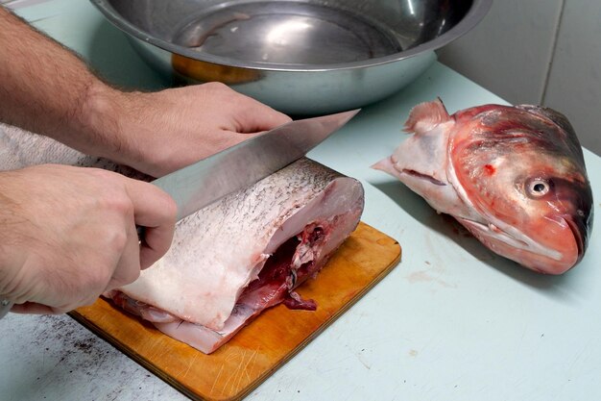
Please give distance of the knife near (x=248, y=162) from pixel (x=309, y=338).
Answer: 6.8 inches
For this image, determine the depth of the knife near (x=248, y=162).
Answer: 45.5 inches
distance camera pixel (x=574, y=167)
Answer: 48.0 inches
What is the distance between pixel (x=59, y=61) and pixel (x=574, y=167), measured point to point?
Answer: 20.8 inches
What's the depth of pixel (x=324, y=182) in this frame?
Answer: 46.3 inches
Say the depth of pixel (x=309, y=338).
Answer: 45.1 inches
